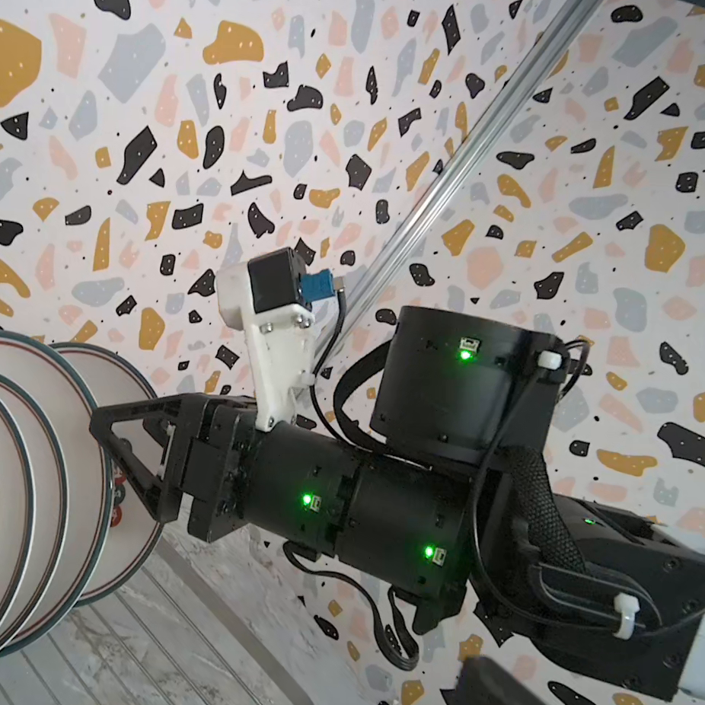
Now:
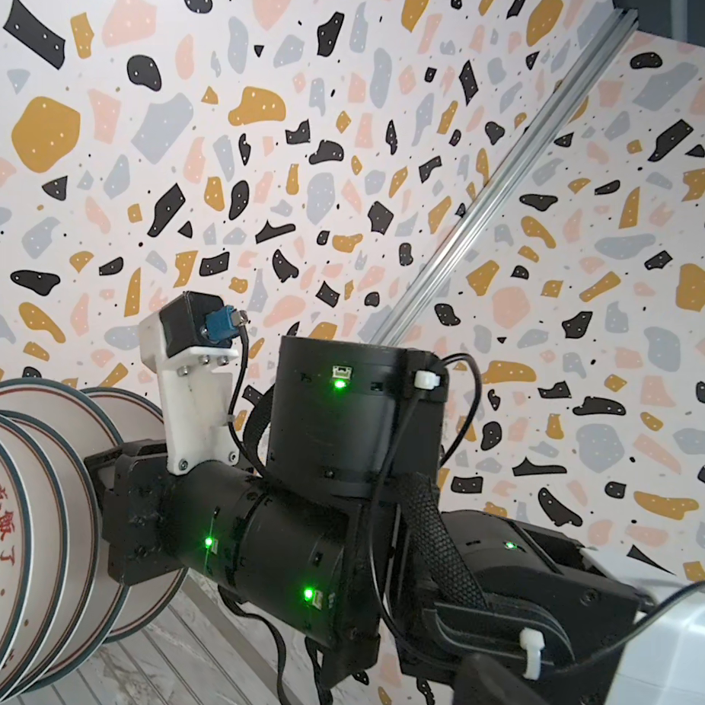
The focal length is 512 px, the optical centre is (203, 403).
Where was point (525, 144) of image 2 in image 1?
[505, 99]
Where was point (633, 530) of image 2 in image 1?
[595, 486]
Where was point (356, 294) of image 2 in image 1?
[332, 252]
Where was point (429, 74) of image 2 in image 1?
[412, 18]
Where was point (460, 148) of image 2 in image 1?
[441, 100]
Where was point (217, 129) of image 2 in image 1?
[191, 67]
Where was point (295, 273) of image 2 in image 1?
[270, 229]
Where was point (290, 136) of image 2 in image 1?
[267, 79]
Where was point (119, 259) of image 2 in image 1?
[86, 208]
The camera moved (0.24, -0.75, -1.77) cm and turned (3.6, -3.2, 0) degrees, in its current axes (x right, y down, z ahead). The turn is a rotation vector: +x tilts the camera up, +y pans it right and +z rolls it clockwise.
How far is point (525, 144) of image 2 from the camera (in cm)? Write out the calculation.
Match in image 1: (505, 99)
Lens distortion: small, but non-square pixels can throw off triangulation
Depth by eye ≈ 80.8 cm
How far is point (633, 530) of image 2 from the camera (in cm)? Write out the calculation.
Match in image 1: (595, 486)
Lens distortion: small, but non-square pixels can throw off triangulation
Depth by eye ≈ 65.2 cm
